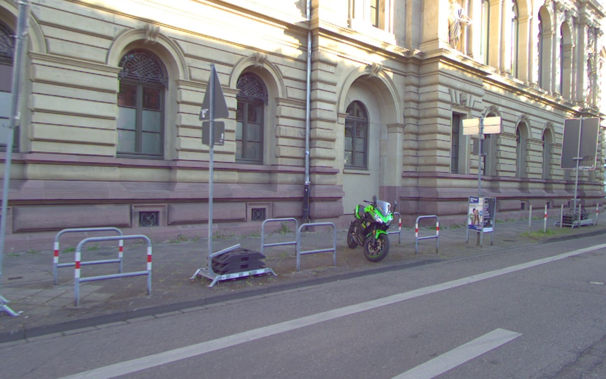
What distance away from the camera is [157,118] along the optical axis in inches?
422

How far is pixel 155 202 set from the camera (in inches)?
381

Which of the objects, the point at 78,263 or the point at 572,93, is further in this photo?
the point at 572,93

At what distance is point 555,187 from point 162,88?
819 inches

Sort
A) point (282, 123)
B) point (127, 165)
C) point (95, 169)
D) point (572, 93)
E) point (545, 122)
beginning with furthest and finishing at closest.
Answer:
point (572, 93) → point (545, 122) → point (282, 123) → point (127, 165) → point (95, 169)

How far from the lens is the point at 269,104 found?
1228 centimetres

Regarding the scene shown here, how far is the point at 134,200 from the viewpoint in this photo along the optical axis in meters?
9.37

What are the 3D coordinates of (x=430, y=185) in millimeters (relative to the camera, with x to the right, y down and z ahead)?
(4388, -137, 15297)

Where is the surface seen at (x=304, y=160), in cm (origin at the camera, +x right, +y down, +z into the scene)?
(3, -82, 1273)

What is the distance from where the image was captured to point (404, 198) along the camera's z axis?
15.3m

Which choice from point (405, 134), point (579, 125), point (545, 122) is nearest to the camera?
point (405, 134)

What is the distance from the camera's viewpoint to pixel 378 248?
8428 mm

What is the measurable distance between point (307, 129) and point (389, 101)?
13.5ft

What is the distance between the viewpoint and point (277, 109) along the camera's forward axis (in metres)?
12.1

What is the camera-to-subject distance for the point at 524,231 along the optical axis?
14106mm

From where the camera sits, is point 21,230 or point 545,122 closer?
point 21,230

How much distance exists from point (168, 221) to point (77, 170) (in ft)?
7.24

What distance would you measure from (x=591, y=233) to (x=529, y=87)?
7.31 meters

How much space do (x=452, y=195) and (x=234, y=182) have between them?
26.9 feet

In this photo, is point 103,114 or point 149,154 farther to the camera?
point 149,154

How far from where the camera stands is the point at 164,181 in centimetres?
1025

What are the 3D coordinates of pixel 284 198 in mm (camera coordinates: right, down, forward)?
(-519, 241, 12138)

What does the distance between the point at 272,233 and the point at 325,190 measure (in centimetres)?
215
